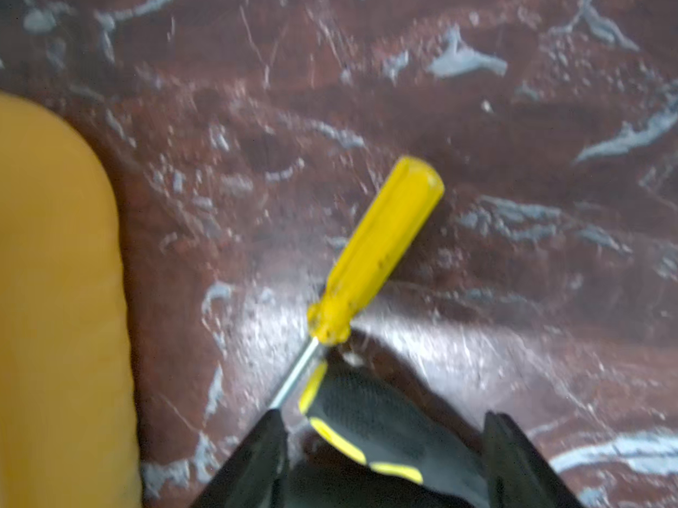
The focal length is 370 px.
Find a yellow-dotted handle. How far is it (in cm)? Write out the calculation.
Pixel: (412, 190)
Opposite edges: (318, 340), (428, 165)
Span in pixels = sqrt((428 - 318)^2 + (340 - 165)^2) = 207 px
True span ≈ 6.9 cm
Distance from the camera = focal length * true span / span in pixels = 370 * 6.9 / 207 = 12.3 cm
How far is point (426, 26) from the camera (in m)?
0.123
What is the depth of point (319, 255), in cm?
14.0
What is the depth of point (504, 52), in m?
0.122
